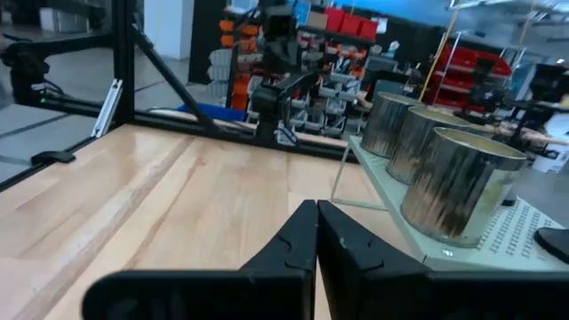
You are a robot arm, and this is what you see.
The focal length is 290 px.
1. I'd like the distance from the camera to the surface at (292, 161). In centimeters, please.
Estimated at 71.3 centimeters.
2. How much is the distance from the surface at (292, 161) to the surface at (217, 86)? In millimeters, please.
Estimated: 2376 millimeters.
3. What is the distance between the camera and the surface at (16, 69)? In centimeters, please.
I'd say 66.5 centimeters.
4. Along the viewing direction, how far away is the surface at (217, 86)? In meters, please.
Maybe 2.859 meters.
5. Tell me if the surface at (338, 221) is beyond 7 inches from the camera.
No.
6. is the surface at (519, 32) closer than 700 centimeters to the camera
Yes.
